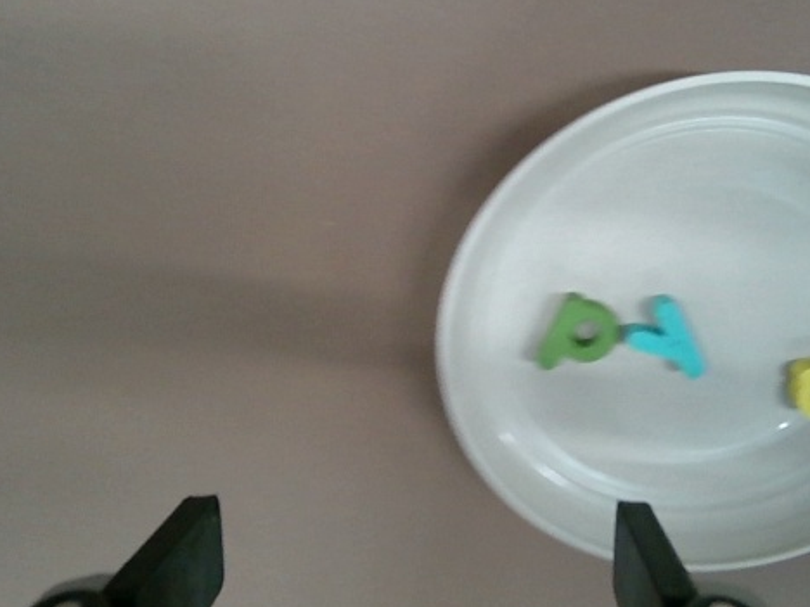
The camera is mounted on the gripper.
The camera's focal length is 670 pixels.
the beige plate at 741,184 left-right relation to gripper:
right
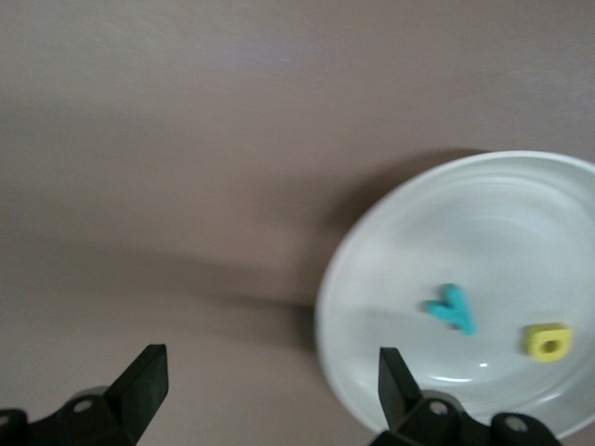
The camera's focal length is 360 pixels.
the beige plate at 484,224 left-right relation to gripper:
right
